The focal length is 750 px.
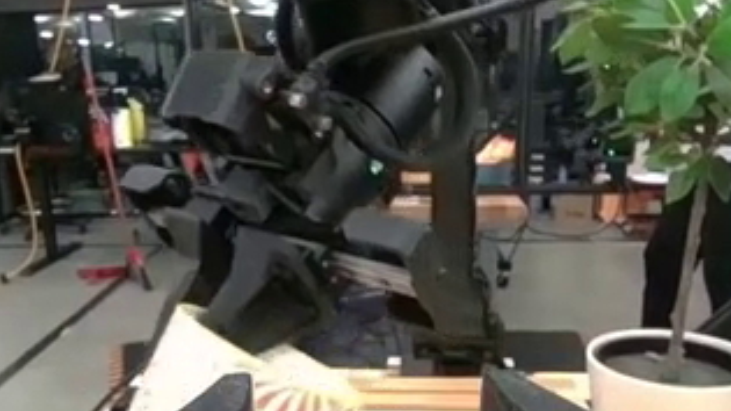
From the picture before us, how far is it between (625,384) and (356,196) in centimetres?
36.6

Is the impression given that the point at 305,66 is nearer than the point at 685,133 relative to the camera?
Yes

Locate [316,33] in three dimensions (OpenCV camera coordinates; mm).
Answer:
(-22, -72, 327)

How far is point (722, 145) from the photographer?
1.899ft

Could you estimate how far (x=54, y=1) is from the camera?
500.3 cm

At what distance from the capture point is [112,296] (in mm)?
4055

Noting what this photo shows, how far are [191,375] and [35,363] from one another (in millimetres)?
3174

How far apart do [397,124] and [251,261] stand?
0.10 metres

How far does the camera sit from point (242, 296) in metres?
0.32

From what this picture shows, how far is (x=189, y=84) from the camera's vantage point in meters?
0.32

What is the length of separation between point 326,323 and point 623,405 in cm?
37.6

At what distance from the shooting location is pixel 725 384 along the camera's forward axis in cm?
62.8

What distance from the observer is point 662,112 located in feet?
1.84

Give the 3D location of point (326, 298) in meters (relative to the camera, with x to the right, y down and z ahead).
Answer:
(-0.018, 0.041, 0.325)

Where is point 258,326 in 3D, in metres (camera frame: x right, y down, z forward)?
(-0.048, 0.054, 0.327)

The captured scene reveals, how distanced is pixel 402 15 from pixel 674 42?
311mm

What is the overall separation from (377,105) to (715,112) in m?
0.32

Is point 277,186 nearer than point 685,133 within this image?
Yes

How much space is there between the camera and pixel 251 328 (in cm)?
32.6

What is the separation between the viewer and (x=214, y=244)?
1.131 ft
